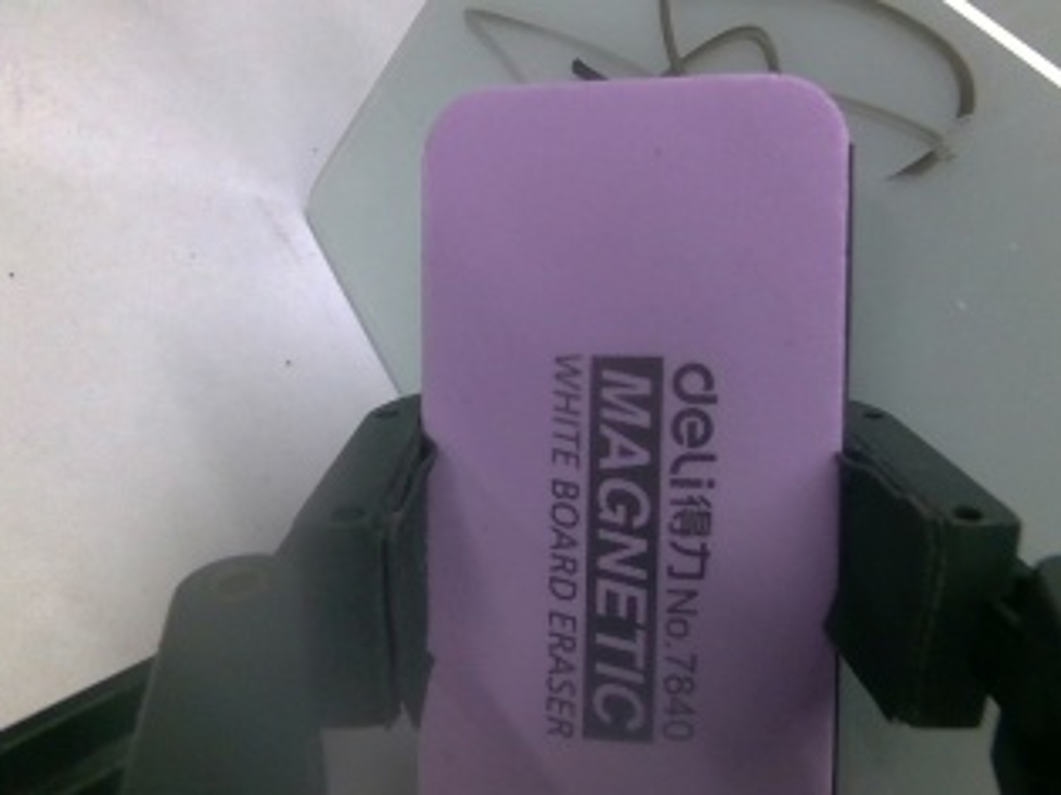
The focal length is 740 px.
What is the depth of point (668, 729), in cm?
7.6
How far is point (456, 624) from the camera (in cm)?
7.9
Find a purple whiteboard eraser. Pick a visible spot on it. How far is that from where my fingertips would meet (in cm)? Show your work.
Where the fingertips would meet: at (612, 446), depth ~ 11.2 cm
Purple whiteboard eraser: at (638, 203), depth ~ 7.7 cm
Forward = object depth - fingertip depth = 7.7 - 11.2 = -3.5 cm
Right of the fingertips ~ 0.0 cm
Down from the fingertips ~ -2.8 cm
Distance = sqrt(forward**2 + right**2 + down**2) = sqrt((-3.5)**2 + 0.0**2 + (-2.8)**2) = 4.5 cm
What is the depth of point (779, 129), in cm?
7.6
